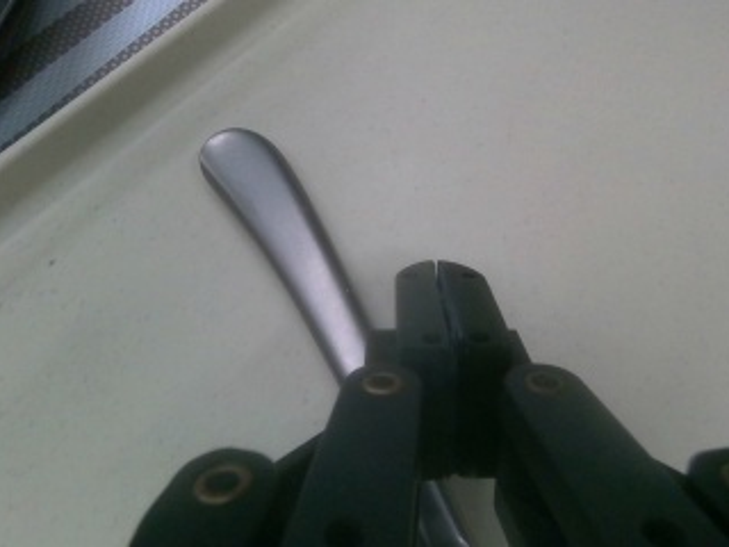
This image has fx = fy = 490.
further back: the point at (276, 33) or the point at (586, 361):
the point at (276, 33)
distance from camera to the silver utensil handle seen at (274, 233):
11.7 centimetres
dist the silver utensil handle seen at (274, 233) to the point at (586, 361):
7.9 centimetres
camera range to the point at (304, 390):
10.9 centimetres
